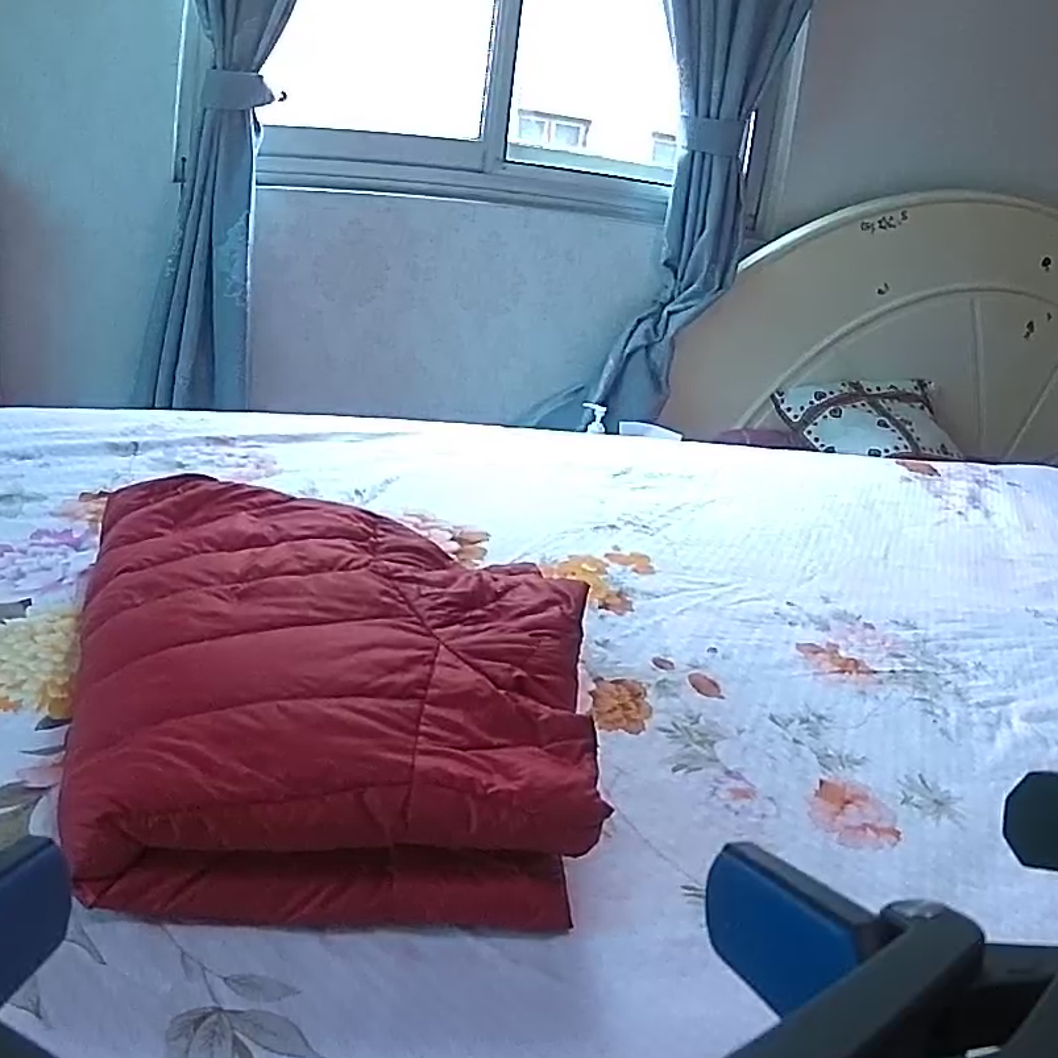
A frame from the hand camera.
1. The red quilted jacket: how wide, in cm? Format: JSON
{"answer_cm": 24.4}
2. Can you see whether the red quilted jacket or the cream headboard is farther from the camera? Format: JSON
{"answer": "cream headboard"}
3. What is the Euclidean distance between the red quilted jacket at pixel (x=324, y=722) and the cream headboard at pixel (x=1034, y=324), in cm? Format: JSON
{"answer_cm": 224.8}
